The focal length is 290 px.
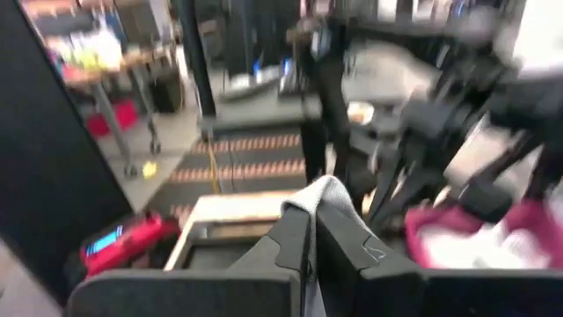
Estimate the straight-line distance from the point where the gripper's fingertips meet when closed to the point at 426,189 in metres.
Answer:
0.235

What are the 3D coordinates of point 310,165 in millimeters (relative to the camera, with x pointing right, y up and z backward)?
(87, -13, -955)

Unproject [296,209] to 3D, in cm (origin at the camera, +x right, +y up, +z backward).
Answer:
(0.4, -1.6, -9.5)

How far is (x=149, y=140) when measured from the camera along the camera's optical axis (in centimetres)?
351.2

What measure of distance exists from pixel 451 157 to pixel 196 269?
1.732ft

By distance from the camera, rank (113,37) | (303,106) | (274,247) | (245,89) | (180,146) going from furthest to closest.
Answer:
(180,146)
(113,37)
(245,89)
(303,106)
(274,247)

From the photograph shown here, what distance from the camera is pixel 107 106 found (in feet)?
8.449

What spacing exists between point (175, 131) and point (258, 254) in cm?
392.9

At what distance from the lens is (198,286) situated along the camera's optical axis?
3.5cm

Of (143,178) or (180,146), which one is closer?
(143,178)

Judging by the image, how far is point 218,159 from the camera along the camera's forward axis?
285.9 cm

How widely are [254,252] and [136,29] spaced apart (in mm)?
5483

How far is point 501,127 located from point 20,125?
1.665 metres

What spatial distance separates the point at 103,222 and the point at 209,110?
107.4 cm

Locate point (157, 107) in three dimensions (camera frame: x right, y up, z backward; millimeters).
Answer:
(-1898, 801, -4270)

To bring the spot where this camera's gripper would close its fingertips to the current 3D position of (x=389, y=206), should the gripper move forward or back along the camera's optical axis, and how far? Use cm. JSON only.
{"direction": "forward", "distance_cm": 19.0}

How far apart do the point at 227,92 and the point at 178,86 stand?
371.8 cm

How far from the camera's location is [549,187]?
1.753ft

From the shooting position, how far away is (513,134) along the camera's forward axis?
0.293 m

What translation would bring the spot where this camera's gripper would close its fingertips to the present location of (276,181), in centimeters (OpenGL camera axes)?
(-7.1, -15.1, -225.3)

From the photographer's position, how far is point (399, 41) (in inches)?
14.17

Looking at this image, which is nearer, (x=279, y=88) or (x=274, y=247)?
(x=274, y=247)

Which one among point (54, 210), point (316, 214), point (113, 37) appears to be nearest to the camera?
point (316, 214)

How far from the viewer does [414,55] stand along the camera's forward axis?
0.345 m

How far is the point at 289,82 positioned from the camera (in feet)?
3.677

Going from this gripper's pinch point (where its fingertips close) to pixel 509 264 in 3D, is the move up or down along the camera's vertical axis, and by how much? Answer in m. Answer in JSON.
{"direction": "down", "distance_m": 0.142}

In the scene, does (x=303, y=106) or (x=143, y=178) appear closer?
(x=303, y=106)
